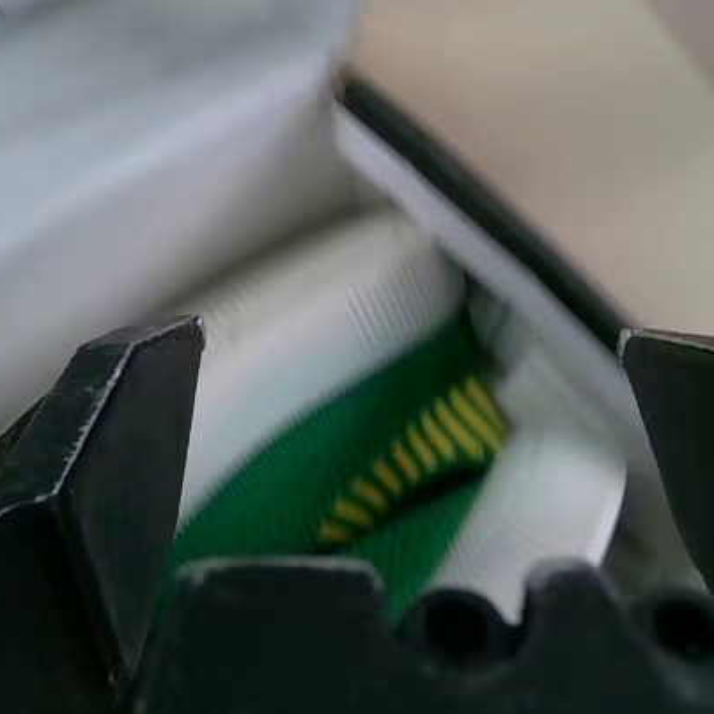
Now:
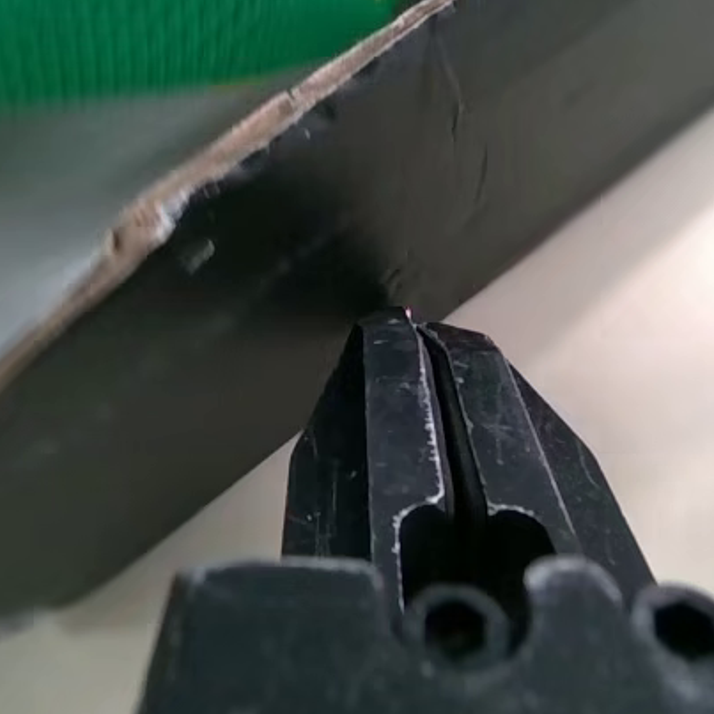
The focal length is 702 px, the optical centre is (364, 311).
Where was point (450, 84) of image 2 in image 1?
out of view
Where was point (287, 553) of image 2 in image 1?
on the gripper
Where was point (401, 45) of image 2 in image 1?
moved
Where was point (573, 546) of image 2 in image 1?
on the gripper
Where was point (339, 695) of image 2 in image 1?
on the gripper
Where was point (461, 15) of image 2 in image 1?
moved
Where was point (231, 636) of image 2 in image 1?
on the gripper
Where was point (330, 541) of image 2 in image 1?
on the gripper
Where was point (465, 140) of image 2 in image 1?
out of view
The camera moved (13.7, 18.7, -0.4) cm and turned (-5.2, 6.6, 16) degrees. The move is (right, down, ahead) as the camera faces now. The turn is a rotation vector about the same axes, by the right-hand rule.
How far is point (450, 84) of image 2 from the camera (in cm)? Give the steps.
Same point in image 1: out of view, so can't triangulate
Depth ≈ 7.3 cm
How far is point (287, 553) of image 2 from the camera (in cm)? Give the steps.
Same point in image 1: it moves with the camera, so can't triangulate
Depth ≈ 6.5 cm
